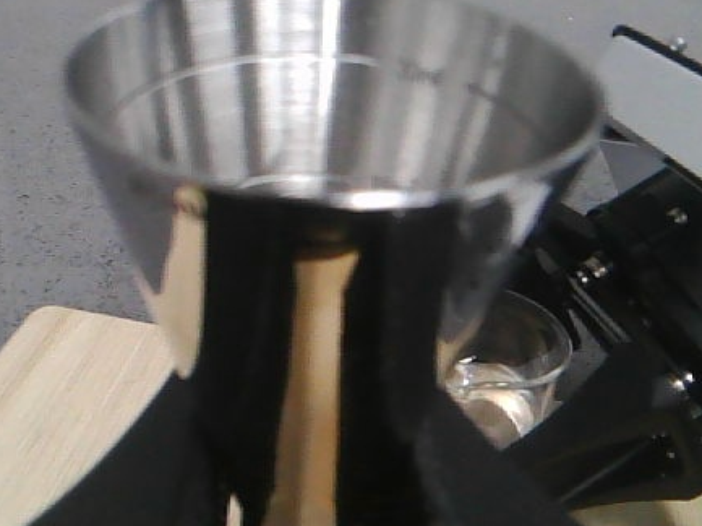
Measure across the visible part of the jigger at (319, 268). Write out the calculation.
Real size ≈ 3.6 cm
Opposite edges: (160, 322), (562, 187)
Size in the image = √((562 − 160)² + (322 − 187)²) = 424 px
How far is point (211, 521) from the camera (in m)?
0.067
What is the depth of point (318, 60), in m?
0.100
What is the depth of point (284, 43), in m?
0.098
